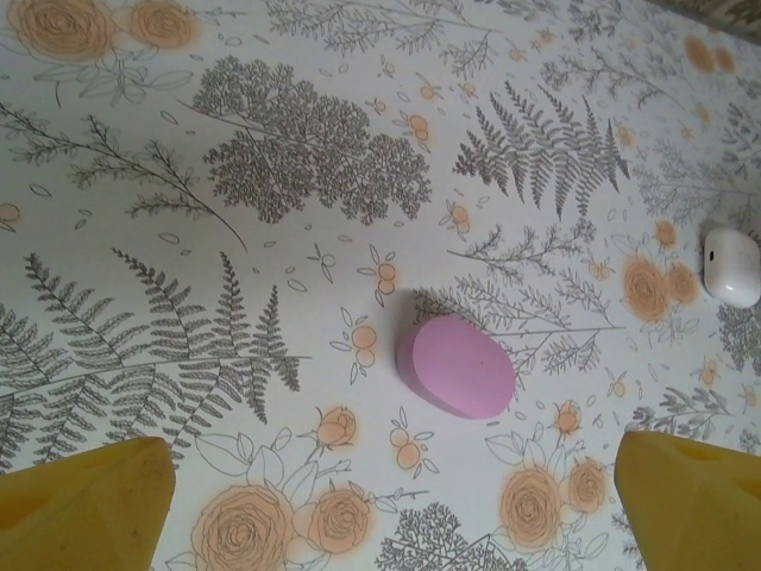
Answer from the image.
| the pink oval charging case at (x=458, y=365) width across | 4.1 cm |
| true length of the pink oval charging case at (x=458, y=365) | 6.1 cm |
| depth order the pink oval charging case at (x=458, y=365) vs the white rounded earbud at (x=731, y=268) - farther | the white rounded earbud |
